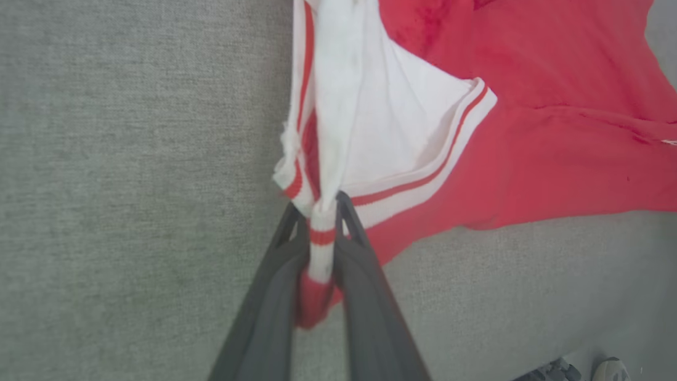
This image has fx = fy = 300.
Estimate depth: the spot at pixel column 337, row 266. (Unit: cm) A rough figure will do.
8 cm

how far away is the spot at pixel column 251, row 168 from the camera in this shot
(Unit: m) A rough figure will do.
0.14 m

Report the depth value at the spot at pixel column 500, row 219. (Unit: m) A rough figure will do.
0.20 m

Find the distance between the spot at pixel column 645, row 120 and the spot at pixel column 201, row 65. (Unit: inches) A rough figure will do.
14 in

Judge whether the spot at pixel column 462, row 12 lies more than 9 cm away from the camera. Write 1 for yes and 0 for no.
1

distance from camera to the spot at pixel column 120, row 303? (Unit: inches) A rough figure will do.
5 in

